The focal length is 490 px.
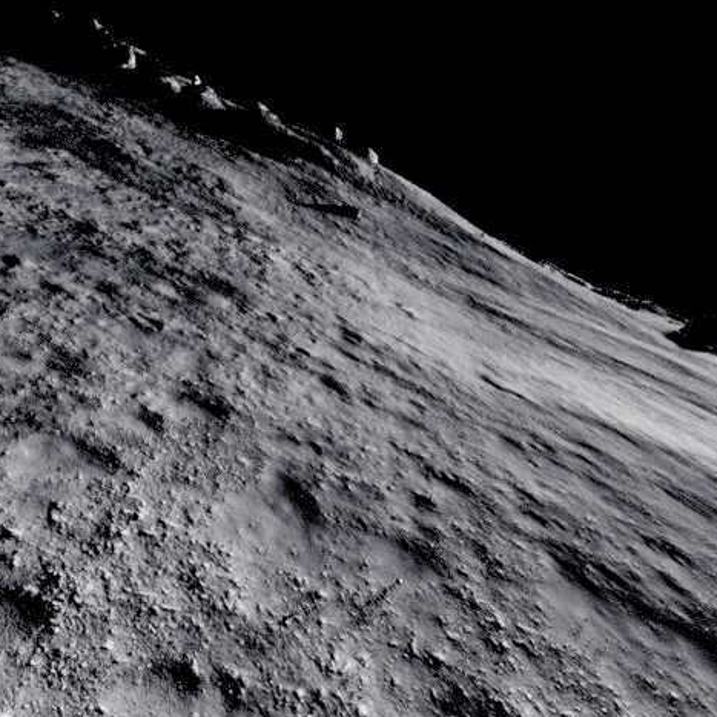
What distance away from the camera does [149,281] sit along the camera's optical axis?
13752 millimetres

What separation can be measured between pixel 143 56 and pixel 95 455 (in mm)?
80240

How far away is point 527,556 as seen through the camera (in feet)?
21.9

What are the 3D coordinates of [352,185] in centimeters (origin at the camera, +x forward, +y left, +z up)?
(6398, 51, 2196)

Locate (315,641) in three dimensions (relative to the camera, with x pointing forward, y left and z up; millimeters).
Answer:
(4469, 385, -2619)

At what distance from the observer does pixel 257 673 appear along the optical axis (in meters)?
4.02

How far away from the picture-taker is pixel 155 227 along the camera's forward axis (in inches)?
819

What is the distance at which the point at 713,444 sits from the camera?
55.5 ft

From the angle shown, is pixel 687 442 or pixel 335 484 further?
pixel 687 442

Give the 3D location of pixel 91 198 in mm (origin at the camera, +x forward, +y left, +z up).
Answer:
(22001, 11133, 6658)

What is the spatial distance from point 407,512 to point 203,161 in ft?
138

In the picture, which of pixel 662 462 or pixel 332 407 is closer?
pixel 332 407

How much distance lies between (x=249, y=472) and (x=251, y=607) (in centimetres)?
223

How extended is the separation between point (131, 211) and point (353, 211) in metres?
27.0

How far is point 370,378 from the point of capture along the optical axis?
11821mm

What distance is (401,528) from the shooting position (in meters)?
6.44

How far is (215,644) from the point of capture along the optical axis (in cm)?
416

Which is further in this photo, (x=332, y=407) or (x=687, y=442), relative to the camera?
(x=687, y=442)

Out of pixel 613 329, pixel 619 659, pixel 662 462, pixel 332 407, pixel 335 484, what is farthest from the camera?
pixel 613 329

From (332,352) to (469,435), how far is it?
172 inches

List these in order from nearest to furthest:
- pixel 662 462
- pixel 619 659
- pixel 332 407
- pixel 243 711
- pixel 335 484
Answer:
pixel 243 711 → pixel 619 659 → pixel 335 484 → pixel 332 407 → pixel 662 462

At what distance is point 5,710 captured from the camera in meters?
3.29

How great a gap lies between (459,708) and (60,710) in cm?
314
